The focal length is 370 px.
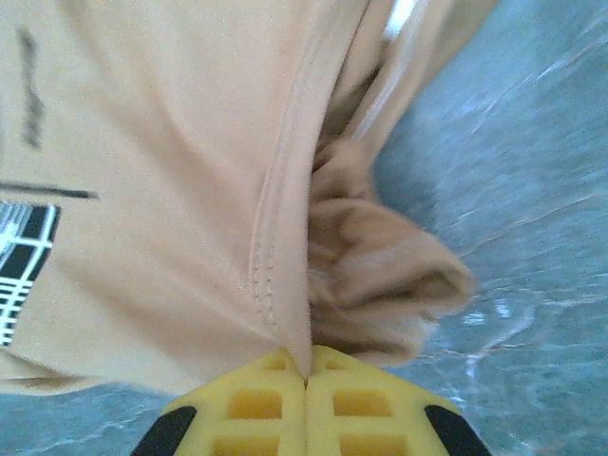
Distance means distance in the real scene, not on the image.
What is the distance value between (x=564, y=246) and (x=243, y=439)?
13.8cm

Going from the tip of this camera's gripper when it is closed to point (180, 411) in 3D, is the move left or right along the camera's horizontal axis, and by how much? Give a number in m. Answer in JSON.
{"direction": "left", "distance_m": 0.022}

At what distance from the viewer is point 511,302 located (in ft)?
0.487

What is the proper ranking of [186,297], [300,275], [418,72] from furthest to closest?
[186,297]
[418,72]
[300,275]

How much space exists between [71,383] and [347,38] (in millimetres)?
195

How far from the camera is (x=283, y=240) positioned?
0.105 m

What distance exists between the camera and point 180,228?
0.146 metres

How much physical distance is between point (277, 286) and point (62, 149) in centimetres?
12.0

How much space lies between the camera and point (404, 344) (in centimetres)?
13.0

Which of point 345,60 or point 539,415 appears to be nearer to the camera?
point 345,60

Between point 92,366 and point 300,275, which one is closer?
point 300,275

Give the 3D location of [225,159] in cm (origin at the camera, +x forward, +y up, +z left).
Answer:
(14.3, 2.5, 3.2)

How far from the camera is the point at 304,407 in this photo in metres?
0.063

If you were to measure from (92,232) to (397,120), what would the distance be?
0.131 m

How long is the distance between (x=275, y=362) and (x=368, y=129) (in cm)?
8.9

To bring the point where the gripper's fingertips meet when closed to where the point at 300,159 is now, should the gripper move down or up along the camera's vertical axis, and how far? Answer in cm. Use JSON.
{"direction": "up", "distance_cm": 5.5}

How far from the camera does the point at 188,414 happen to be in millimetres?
61

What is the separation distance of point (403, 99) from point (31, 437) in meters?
0.269

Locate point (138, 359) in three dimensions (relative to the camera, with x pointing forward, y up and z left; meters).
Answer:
(0.154, -0.056, 0.071)

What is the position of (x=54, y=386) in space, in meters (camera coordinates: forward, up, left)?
(0.178, -0.078, 0.123)

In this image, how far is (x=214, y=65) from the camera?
5.53 inches

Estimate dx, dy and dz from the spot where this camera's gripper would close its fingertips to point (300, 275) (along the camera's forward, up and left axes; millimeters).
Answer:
(6, 22, 2)

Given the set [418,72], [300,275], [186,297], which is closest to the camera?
[300,275]

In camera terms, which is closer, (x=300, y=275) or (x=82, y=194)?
(x=300, y=275)

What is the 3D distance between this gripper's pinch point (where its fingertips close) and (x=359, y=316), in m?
0.039

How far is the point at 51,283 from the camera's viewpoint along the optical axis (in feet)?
0.511

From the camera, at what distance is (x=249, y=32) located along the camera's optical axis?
13.6 centimetres
